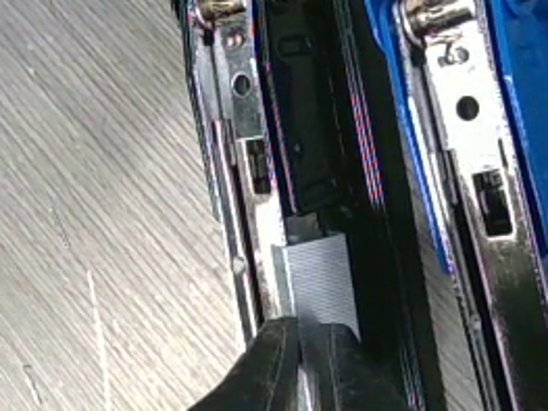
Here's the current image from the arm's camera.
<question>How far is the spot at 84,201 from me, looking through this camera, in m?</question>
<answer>About 0.232 m.</answer>
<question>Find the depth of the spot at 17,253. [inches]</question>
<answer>About 10.2 in.</answer>
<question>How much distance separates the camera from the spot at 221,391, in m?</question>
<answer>About 0.106 m.</answer>
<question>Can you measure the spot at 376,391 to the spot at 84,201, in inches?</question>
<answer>About 5.8 in.</answer>
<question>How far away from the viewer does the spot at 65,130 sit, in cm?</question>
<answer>About 23.0 cm.</answer>
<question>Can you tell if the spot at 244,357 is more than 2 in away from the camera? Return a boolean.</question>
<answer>True</answer>
